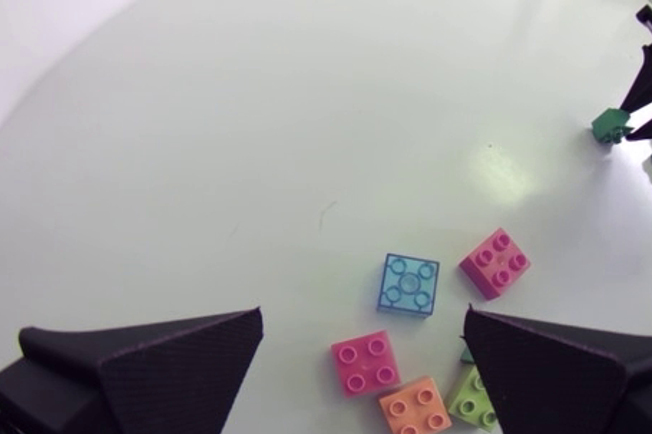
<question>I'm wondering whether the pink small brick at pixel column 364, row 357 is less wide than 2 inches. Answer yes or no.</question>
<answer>Yes</answer>
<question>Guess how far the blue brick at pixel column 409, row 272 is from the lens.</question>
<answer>Estimated at 7.1 inches.</answer>
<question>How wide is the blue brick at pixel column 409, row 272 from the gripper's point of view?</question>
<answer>Around 1.2 inches, I'd say.</answer>
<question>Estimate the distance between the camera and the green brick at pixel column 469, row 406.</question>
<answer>Around 6.0 inches.</answer>
